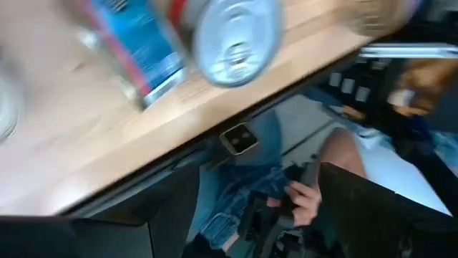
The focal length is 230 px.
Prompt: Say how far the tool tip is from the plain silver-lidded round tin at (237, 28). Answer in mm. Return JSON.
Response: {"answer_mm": 131}

